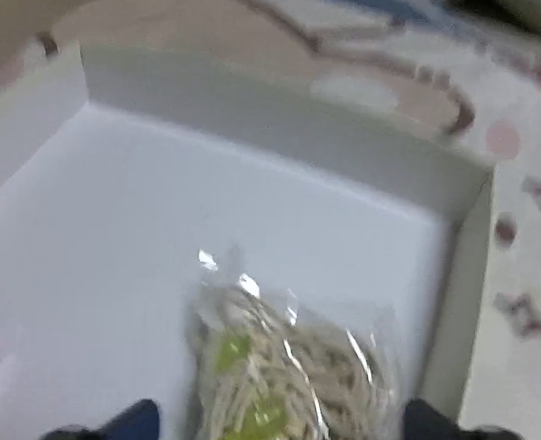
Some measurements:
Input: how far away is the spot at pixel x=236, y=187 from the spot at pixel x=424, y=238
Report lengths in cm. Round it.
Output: 11 cm
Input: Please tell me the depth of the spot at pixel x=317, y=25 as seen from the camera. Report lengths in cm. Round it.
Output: 39 cm
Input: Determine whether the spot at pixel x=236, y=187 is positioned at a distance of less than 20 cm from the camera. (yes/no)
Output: no
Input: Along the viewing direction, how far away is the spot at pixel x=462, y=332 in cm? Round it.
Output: 17 cm
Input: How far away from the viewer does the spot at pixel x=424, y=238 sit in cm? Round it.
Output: 25 cm
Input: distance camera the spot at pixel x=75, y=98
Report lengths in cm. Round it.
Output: 30 cm
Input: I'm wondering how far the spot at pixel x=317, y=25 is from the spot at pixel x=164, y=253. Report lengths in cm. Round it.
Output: 26 cm
